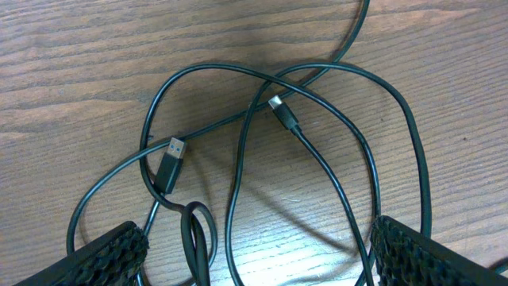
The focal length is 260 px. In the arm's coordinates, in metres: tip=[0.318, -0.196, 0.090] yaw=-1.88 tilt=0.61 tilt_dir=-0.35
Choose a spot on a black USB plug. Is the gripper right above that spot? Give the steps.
Black USB plug: at (171, 162)
Going straight down, the gripper lands at: (250, 208)
Offset right in the picture ≈ -0.057 m
Offset up in the picture ≈ 0.032 m
Picture right, in the arm's axes = (cos(yaw), sin(yaw)) = (cos(-1.88), sin(-1.88)) = (-0.304, -0.953)
Picture up, in the arm's axes = (-sin(yaw), cos(yaw)) = (0.953, -0.304)
Move = offset right × picture right + offset up × picture up = -0.057 × (-0.304, -0.953) + 0.032 × (0.953, -0.304) = (0.048, 0.045) m
New position = tip + move = (0.318, -0.196) + (0.048, 0.045) = (0.366, -0.151) m
Length of the move = √(0.048² + 0.045²) = 0.066 m
Lined up (within 0.02 m)? 0.066 ≥ 0.02, so no
